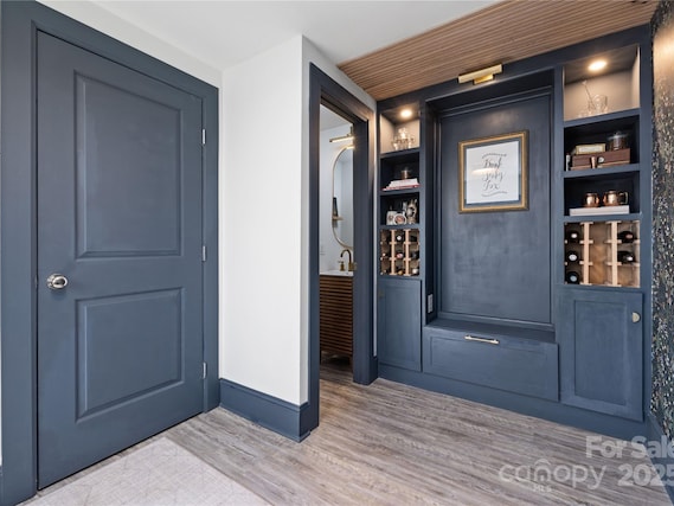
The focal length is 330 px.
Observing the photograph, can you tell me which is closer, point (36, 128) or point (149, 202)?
point (36, 128)

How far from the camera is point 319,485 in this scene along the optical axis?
158 centimetres

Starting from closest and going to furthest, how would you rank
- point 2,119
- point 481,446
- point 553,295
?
point 2,119 < point 481,446 < point 553,295

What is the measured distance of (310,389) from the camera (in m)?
2.07

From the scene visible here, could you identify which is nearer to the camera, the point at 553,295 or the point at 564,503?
the point at 564,503

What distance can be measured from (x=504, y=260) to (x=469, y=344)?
727mm

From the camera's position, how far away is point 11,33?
4.63 ft

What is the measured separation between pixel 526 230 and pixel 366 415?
1813 millimetres

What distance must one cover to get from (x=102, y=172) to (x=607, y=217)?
2.92m

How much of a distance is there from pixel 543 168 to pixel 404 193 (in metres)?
1.03

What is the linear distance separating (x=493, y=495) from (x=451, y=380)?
105 centimetres

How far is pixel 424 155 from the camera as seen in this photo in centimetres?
270

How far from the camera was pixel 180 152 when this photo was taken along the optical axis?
2.11m

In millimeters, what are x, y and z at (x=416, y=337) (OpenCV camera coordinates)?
(646, 687, 2704)

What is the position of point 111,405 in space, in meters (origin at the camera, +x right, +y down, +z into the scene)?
(-1.25, 0.85, 1.80)

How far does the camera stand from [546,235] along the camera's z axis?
2.48 meters

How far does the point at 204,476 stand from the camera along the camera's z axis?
5.33ft

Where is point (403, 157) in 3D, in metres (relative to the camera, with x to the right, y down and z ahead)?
(0.58, -0.84, 2.90)

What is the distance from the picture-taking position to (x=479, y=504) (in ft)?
4.84

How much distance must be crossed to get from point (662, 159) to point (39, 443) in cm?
341

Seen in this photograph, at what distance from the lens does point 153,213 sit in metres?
1.98

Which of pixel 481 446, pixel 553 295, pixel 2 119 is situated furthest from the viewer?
pixel 553 295
